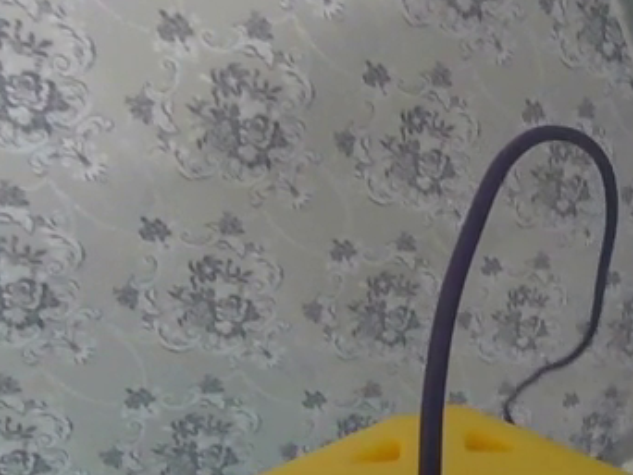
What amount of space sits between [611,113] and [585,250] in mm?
81

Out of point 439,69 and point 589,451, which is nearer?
point 439,69

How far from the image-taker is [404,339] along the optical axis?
1.268ft

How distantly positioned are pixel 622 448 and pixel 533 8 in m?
0.32

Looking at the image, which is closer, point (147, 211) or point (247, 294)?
point (147, 211)

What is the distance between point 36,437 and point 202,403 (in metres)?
0.07

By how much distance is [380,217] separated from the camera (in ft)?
1.14

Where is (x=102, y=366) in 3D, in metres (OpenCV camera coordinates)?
(-0.093, 0.057, 0.344)

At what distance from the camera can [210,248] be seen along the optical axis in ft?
1.09

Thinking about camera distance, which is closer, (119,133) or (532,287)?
(119,133)

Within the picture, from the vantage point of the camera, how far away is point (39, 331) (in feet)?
1.08

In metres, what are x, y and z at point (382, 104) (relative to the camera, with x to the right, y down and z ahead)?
(0.030, -0.060, 0.322)

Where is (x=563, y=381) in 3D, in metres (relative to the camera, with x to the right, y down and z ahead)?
(0.153, 0.090, 0.438)

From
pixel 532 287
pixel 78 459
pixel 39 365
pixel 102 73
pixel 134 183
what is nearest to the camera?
pixel 102 73

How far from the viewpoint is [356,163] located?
1.089 ft

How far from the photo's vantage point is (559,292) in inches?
15.92

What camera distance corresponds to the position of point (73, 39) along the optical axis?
277mm

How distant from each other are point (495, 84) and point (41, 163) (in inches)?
7.80

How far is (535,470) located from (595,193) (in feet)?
1.10

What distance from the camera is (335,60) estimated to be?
1.006ft

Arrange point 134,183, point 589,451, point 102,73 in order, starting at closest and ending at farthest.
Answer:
1. point 102,73
2. point 134,183
3. point 589,451

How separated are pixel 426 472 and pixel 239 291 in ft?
0.92

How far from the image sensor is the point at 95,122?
29.3 centimetres
